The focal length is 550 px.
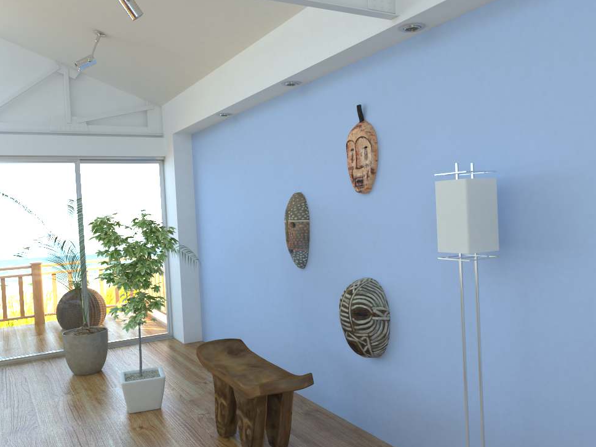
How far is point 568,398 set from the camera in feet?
6.88

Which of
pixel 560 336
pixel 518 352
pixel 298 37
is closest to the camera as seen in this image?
pixel 560 336

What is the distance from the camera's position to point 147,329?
5.98m

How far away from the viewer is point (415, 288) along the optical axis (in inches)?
111

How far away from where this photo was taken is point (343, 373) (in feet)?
11.4

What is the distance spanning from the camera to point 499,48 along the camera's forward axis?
2284 mm

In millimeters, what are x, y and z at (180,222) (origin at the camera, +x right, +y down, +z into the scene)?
(-1231, -13, 5728)

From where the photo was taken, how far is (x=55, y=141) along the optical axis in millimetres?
5416

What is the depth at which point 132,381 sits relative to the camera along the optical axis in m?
3.75

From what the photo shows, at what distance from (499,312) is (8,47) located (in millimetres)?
5154

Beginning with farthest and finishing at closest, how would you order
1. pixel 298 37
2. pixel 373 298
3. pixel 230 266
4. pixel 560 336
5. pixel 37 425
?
pixel 230 266
pixel 37 425
pixel 298 37
pixel 373 298
pixel 560 336

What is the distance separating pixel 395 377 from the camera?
3.01 m

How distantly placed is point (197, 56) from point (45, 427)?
9.59 ft

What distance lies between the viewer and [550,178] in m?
2.11

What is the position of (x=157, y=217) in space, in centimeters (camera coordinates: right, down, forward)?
(-155, -7, 603)

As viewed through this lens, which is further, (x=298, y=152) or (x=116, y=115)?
(x=116, y=115)

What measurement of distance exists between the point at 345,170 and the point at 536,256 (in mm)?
1399

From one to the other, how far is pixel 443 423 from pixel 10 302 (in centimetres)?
436

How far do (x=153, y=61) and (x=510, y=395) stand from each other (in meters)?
3.89

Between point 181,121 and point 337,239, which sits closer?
point 337,239

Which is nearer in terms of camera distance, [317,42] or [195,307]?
[317,42]

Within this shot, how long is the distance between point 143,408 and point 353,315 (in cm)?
177

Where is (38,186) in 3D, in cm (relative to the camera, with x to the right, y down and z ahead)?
(-256, -36, 541)
